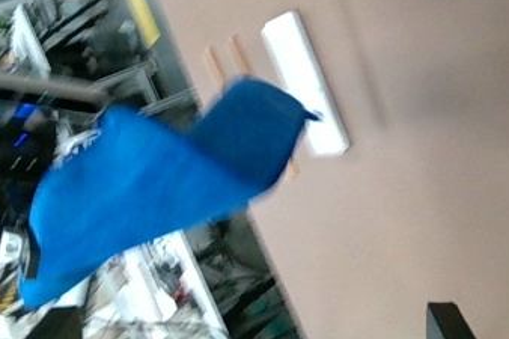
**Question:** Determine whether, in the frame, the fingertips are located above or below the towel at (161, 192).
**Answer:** In the frame, the fingertips are below the towel at (161, 192).

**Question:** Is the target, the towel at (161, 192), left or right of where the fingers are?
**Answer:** Going by the photo, left.

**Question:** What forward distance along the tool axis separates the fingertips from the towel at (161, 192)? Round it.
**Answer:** 10 inches in the pointing direction.

